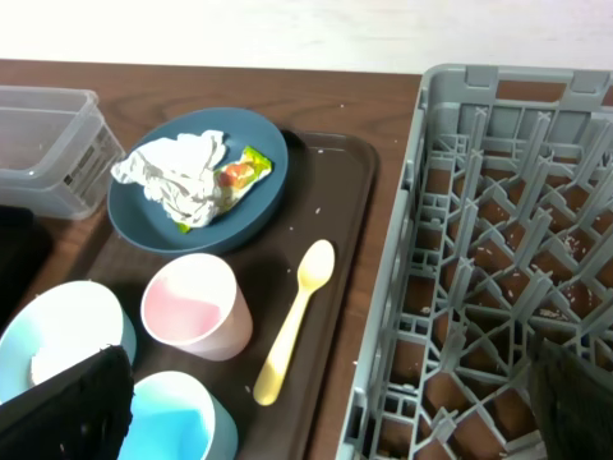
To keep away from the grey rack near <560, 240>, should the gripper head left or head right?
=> Left.
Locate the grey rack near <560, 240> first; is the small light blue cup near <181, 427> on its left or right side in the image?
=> Left.
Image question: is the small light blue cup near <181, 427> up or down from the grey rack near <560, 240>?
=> Down.
